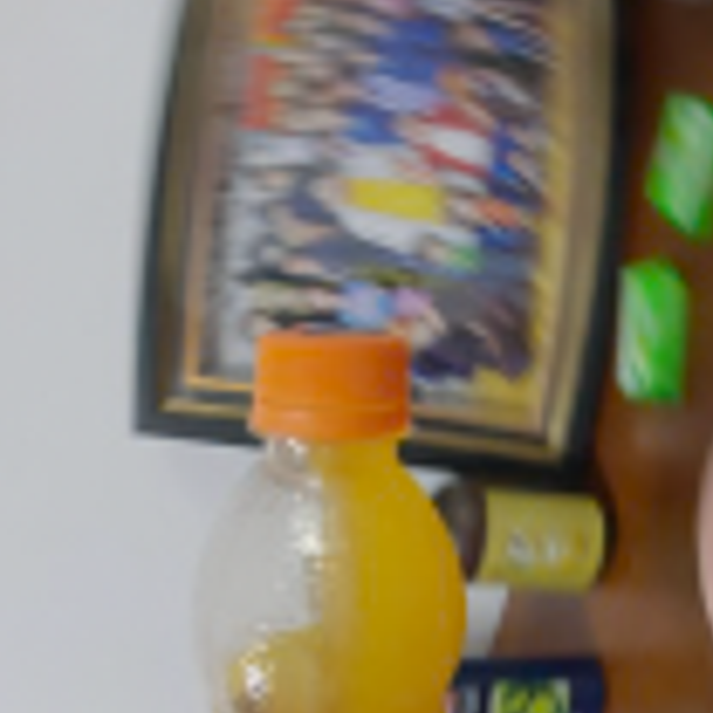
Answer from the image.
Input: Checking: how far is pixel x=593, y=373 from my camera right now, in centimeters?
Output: The distance between the lens and pixel x=593, y=373 is 42.6 centimeters.
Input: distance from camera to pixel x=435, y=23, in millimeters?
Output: In camera coordinates, pixel x=435, y=23 has a depth of 410 millimeters.
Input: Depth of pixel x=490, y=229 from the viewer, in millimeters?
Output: The distance between the lens and pixel x=490, y=229 is 428 millimeters.
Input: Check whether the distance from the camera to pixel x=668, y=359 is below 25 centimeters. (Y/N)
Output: N
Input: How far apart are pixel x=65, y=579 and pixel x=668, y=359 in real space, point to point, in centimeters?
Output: The distance from pixel x=65, y=579 to pixel x=668, y=359 is 55.9 centimeters.
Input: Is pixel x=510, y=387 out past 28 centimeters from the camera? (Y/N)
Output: Y
